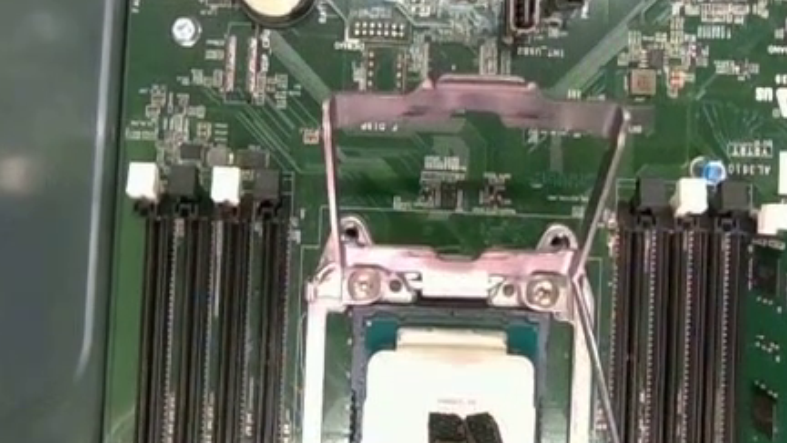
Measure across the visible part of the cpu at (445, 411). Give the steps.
True span ~ 4.4 cm
Opposite edges: (363, 411), (536, 411)
Apparent span = 536 - 363 = 173 px
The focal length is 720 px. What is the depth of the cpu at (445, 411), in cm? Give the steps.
Distance from the camera = focal length * true span / apparent span = 720 * 4.4 / 173 = 18.3 cm
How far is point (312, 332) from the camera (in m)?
0.189
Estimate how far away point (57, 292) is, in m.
0.168
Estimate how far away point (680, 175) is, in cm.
19.4
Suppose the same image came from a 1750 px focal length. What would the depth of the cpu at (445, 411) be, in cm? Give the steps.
Distance from the camera = focal length * true span / apparent span = 1750 * 4.4 / 173 = 44.5 cm
